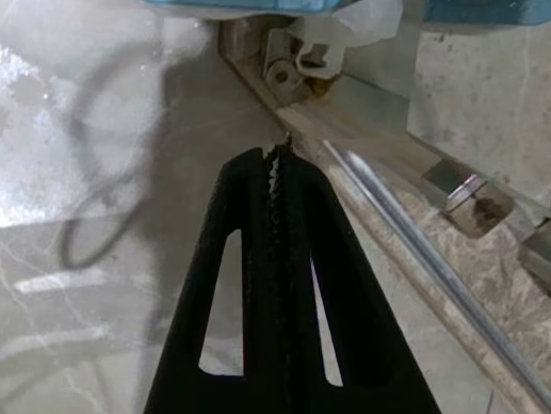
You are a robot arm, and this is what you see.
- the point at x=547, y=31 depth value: 187 millimeters
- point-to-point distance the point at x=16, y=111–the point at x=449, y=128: 314 millimeters
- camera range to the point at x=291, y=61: 422 millimeters
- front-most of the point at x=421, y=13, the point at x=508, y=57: the point at x=508, y=57
